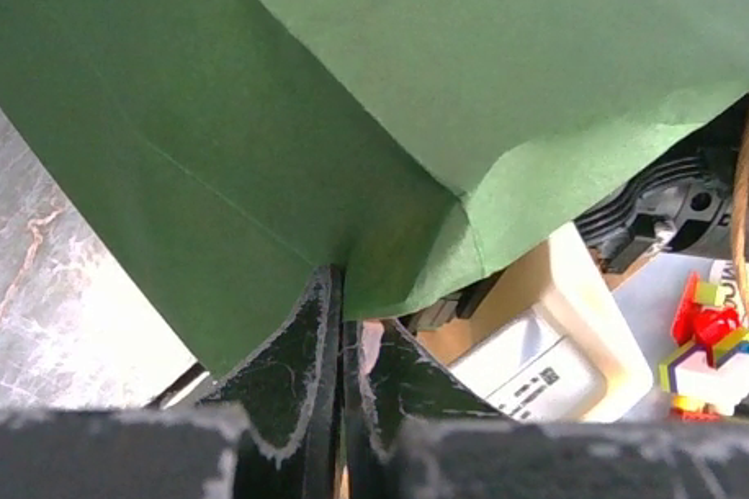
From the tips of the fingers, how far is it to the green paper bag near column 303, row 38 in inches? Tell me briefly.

Around 2.0 inches, I'd say.

